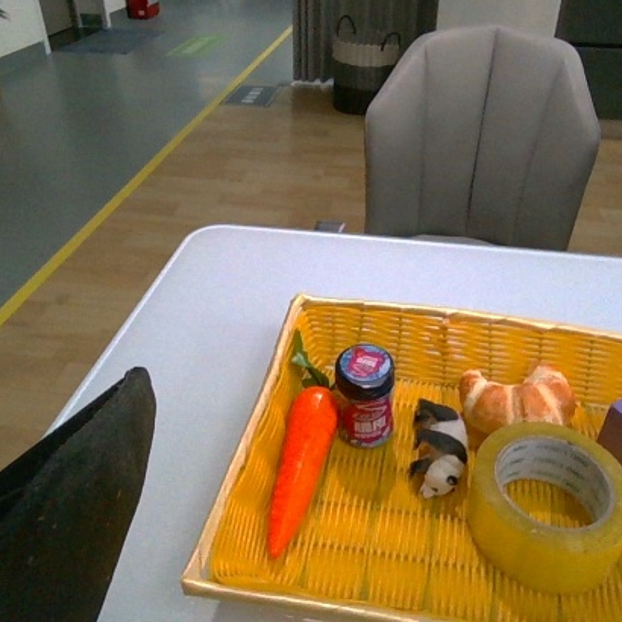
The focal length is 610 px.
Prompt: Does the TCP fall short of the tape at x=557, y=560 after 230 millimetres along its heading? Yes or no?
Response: no

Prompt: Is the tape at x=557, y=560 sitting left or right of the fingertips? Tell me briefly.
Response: Right for the tape at x=557, y=560.

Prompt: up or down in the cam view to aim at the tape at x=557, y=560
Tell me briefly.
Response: Move down in the image.

